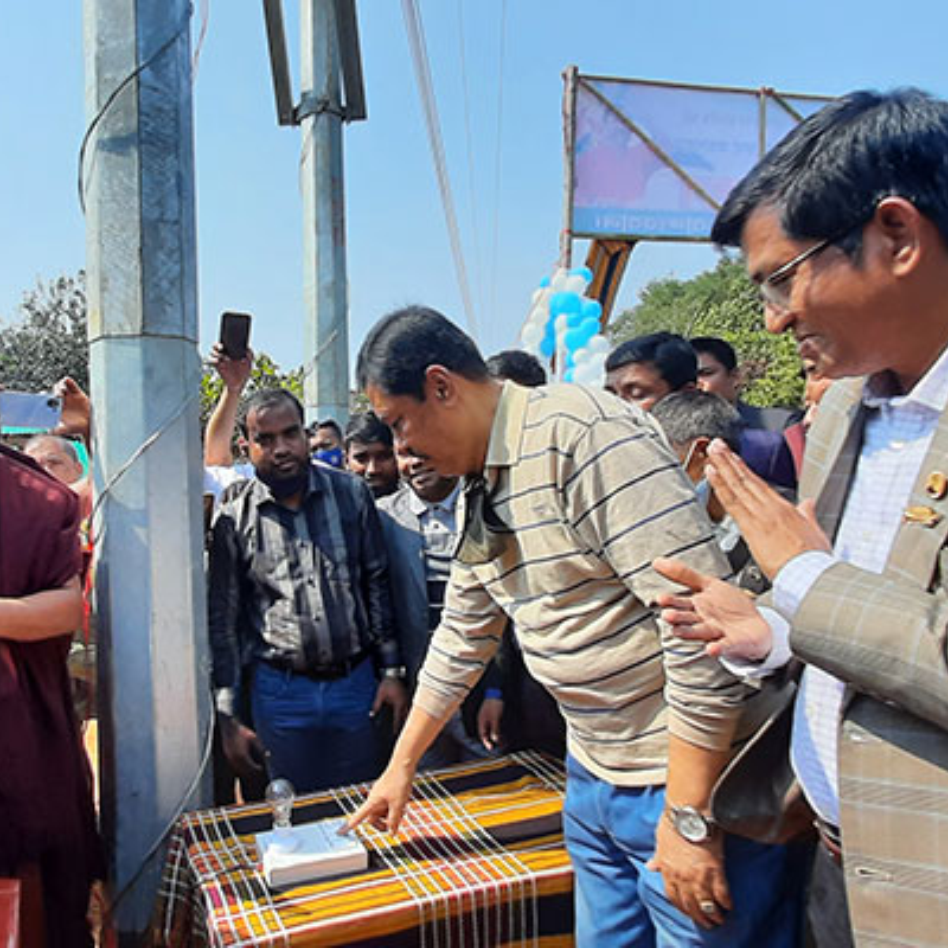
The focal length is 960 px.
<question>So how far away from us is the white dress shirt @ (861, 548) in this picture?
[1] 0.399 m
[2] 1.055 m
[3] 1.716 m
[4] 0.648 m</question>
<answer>[2] 1.055 m</answer>
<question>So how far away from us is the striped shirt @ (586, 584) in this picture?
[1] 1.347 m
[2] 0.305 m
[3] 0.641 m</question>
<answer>[1] 1.347 m</answer>
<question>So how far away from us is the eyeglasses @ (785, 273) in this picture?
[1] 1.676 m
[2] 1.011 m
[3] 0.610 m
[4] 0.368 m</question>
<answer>[2] 1.011 m</answer>
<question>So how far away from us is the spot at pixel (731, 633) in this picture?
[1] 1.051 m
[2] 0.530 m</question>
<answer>[1] 1.051 m</answer>
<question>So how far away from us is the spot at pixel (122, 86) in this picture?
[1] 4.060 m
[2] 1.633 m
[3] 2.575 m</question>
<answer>[2] 1.633 m</answer>
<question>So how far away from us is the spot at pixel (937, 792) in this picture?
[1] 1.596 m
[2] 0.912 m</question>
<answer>[2] 0.912 m</answer>
